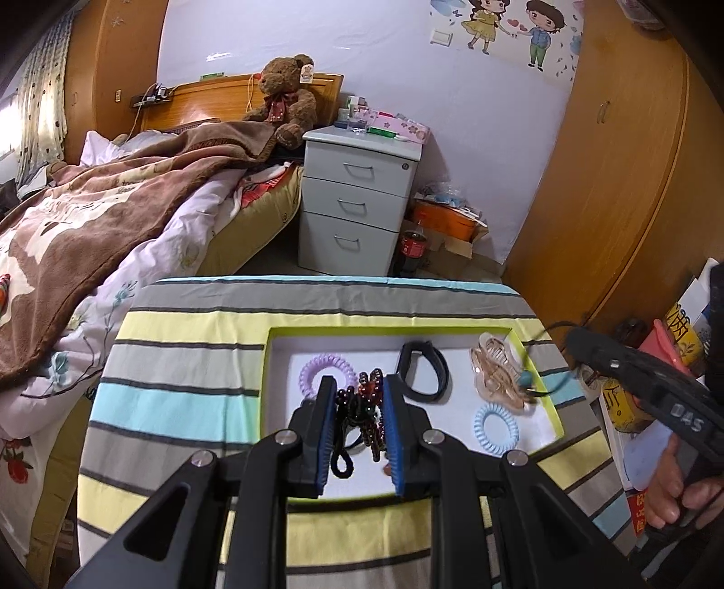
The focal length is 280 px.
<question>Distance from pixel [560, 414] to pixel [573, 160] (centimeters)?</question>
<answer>105.1 centimeters</answer>
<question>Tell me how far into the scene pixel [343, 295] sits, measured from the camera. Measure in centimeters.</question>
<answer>Roughly 34.0 centimeters.</answer>
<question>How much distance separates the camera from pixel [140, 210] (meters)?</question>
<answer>0.541 meters, roughly.</answer>
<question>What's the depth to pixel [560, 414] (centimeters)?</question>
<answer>I'd say 25.6 centimeters.</answer>
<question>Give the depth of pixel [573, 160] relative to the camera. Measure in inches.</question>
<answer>Pixel [573, 160] sits about 28.6 inches away.</answer>
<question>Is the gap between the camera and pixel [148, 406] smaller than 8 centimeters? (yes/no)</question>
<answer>No</answer>
